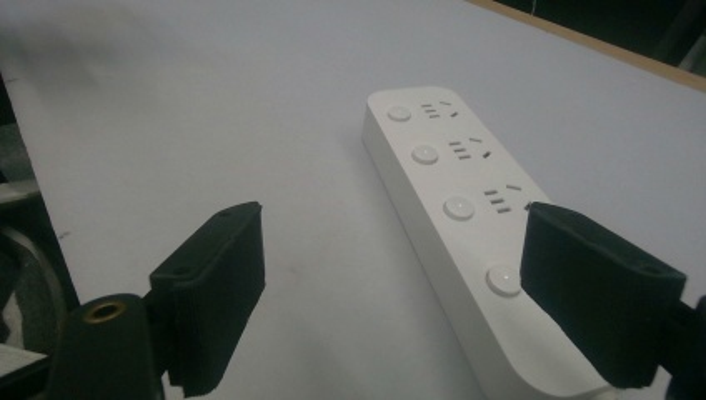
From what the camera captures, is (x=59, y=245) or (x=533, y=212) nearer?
(x=533, y=212)

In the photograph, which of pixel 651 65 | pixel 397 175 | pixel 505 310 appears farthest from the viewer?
pixel 651 65

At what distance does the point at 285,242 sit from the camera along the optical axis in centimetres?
19.7

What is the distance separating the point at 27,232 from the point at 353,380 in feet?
0.638

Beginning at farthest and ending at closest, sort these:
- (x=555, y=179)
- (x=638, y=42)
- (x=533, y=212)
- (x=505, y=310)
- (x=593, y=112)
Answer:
(x=638, y=42) > (x=593, y=112) > (x=555, y=179) > (x=505, y=310) > (x=533, y=212)

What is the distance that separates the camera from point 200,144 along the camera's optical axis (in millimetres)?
249

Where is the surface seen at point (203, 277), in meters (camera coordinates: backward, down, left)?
(-0.064, 0.014, 0.026)

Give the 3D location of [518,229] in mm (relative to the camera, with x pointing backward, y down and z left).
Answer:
(-171, 14, -79)

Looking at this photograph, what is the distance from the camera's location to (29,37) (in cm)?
34.1

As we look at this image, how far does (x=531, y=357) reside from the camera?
0.129 m

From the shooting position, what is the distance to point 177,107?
10.98 inches

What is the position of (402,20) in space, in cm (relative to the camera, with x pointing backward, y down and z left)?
(-43.8, -21.7, -6.0)

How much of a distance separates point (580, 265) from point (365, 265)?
0.121 metres

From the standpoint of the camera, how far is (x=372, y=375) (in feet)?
0.498

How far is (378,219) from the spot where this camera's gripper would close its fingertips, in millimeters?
101

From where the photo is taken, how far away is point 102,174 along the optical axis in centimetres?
22.3

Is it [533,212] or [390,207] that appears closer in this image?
[533,212]

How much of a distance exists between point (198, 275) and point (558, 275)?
78 millimetres

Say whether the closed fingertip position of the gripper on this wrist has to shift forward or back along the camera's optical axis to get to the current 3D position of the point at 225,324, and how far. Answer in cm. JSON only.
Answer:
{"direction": "back", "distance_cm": 4.1}

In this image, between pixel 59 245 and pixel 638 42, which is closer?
pixel 59 245

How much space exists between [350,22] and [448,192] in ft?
1.042

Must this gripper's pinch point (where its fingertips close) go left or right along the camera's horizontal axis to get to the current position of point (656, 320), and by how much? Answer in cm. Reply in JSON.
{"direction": "right", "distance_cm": 4.7}

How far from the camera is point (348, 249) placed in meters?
0.197

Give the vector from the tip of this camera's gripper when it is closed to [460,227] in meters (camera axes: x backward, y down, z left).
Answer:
(-0.058, 0.007, -0.042)

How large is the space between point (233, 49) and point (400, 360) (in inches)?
12.80

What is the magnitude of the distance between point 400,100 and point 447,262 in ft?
0.413

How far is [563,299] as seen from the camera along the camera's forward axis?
0.273ft
